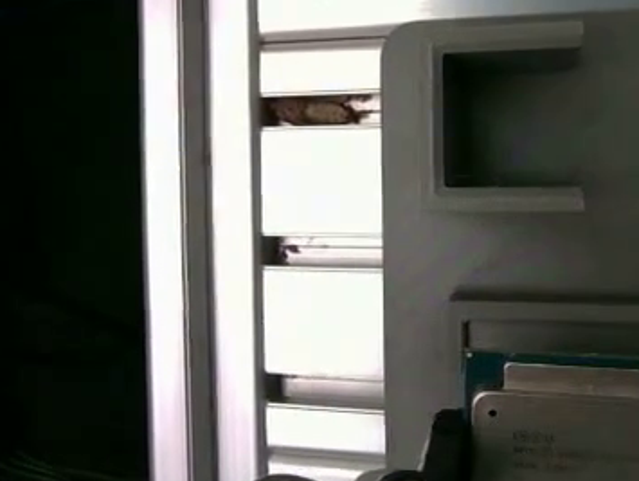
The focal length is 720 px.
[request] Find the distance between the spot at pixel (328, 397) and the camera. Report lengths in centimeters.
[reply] ~20.5 cm
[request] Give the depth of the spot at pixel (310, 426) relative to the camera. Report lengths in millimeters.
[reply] ~207 mm
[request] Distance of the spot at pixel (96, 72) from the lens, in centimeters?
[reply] ~103.3 cm
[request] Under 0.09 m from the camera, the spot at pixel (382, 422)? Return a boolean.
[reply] false
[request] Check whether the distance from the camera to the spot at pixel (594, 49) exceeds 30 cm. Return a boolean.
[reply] false
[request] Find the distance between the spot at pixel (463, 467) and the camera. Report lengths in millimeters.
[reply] ~155 mm
